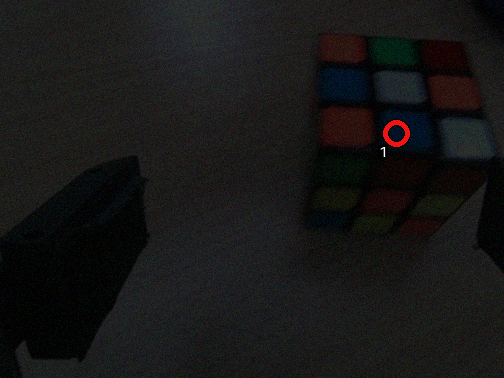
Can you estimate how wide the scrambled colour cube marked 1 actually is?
4.9 centimetres.
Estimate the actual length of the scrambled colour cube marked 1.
7.4 centimetres.
